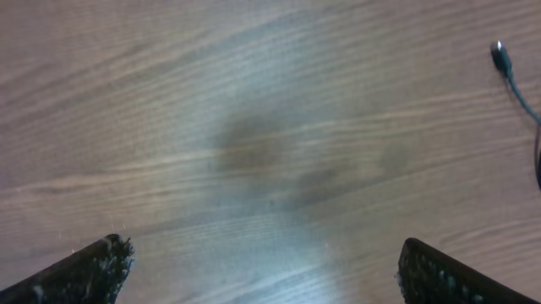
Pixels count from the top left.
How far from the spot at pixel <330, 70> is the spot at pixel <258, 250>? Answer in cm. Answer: approximately 21.7 cm
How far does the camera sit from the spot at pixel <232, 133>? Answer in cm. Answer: approximately 29.8 cm
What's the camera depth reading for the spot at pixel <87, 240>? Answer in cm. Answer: approximately 30.5 cm
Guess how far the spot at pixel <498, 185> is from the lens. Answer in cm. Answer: approximately 31.8 cm
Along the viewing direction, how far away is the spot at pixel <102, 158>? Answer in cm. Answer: approximately 29.5 cm
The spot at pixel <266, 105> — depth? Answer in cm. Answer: approximately 29.7 cm
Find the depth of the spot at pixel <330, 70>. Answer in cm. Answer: approximately 29.5 cm
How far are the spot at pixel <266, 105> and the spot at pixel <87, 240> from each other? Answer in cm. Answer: approximately 25.0 cm
